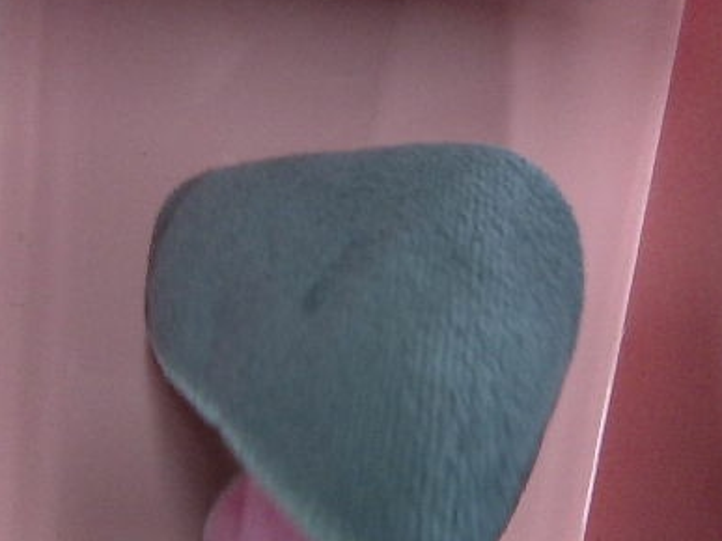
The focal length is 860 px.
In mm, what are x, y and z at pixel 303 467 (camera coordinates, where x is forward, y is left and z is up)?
(154, 10, -34)

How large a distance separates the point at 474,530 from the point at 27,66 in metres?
0.21

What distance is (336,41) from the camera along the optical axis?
0.909 feet

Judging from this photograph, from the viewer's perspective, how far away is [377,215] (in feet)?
0.59

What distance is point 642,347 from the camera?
0.969 feet

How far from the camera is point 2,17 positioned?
26.8 centimetres

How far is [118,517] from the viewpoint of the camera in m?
0.31

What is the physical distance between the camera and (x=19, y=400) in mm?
299

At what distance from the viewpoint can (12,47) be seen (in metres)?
0.27

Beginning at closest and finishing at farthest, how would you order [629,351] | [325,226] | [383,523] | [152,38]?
[383,523] < [325,226] < [152,38] < [629,351]

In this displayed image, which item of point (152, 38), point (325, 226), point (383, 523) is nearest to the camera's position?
point (383, 523)

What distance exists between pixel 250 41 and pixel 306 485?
16.8 cm

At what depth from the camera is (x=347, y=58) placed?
0.28 m

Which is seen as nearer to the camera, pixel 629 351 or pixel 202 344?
pixel 202 344

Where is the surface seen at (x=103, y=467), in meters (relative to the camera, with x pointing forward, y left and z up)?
(0.308, 0.090, -0.069)

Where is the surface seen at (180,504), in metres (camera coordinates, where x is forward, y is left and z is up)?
(0.313, 0.064, -0.083)

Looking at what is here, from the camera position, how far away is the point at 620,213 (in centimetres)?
29.8

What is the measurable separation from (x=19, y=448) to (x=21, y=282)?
6.0 cm

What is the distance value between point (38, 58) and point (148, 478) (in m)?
0.15

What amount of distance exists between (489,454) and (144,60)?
0.604 feet

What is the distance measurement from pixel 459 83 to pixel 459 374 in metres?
0.15

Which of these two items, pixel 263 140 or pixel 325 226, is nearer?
pixel 325 226
